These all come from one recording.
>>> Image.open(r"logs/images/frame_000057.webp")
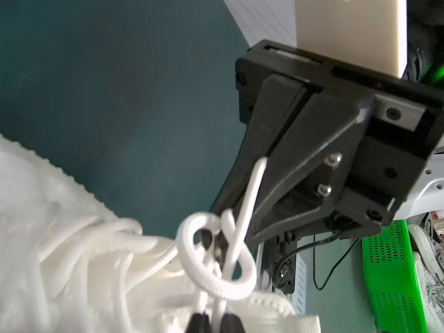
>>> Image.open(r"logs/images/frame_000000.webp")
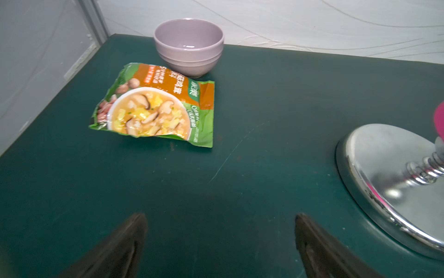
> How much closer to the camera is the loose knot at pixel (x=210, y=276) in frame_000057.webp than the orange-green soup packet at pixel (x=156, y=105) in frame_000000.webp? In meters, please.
0.110 metres.
